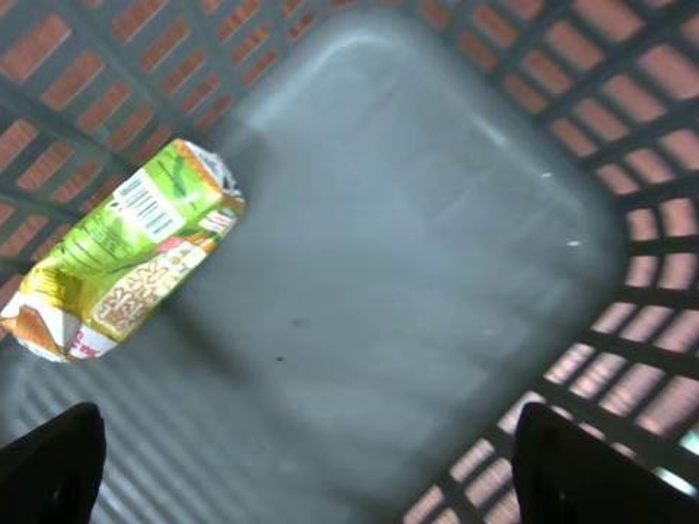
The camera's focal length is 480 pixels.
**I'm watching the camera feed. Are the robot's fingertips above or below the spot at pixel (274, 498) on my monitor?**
Above

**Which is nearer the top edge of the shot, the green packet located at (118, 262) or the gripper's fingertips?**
The green packet located at (118, 262)

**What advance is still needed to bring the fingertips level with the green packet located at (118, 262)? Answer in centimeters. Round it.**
15 cm

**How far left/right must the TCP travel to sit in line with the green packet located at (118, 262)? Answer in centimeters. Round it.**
Left: 9 cm

